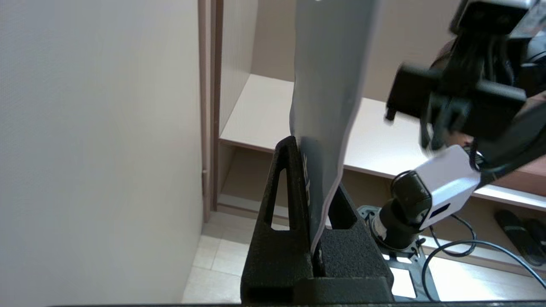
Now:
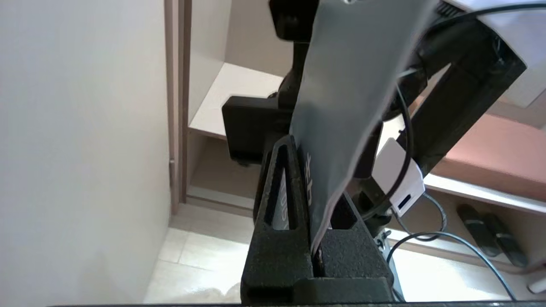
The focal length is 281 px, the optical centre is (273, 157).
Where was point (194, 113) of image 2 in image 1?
[224, 124]
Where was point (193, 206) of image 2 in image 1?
[224, 213]
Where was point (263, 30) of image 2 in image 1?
[287, 41]
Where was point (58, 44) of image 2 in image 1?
[115, 70]
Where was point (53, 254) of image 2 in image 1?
[108, 258]
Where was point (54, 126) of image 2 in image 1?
[111, 143]
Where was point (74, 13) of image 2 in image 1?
[127, 41]
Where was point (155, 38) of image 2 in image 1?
[191, 56]
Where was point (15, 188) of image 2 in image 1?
[82, 199]
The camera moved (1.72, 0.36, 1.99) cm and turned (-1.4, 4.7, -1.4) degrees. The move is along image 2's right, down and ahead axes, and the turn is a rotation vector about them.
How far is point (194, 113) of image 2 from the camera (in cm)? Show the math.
Match in image 1: (224, 124)
Lens distortion: small
Without the rotation = (224, 124) rotated by (1.4, -4.7, 1.4) degrees = (201, 115)
Shift in x = 201 − 194 = 7 px, too small to triangulate
Estimated depth ≈ 89.6 cm
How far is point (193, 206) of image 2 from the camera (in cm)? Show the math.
Match in image 1: (224, 213)
Lens distortion: small
Without the rotation = (224, 213) rotated by (1.4, -4.7, 1.4) degrees = (199, 205)
Shift in x = 199 − 193 = 6 px, too small to triangulate
Estimated depth ≈ 117.7 cm
